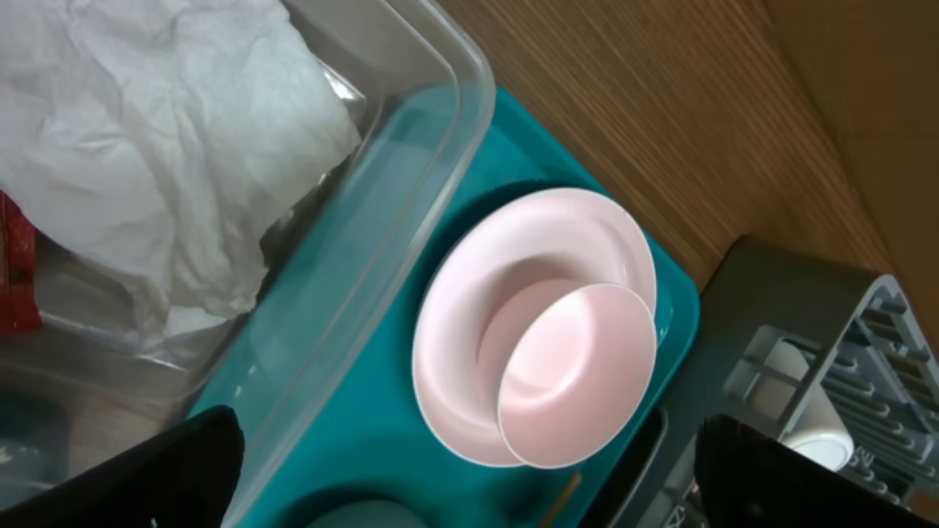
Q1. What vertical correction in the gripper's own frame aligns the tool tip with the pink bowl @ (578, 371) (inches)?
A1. It's 5.9 inches down in the gripper's frame.

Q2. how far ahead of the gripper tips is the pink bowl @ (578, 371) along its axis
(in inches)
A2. About 8.1 inches, forward only.

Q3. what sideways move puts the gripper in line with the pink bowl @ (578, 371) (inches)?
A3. Around 3.1 inches to the right.

